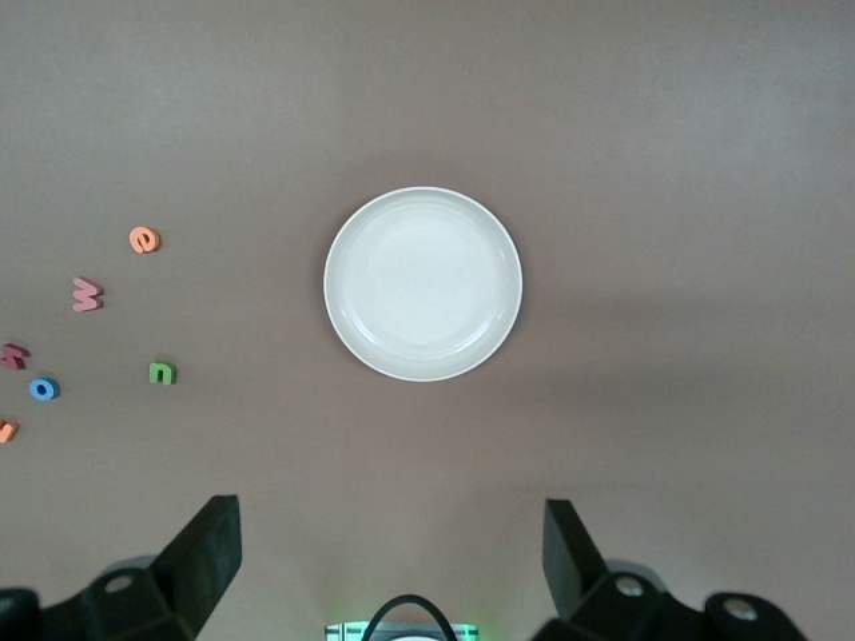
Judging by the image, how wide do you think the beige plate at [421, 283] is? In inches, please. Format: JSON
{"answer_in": 7.9}
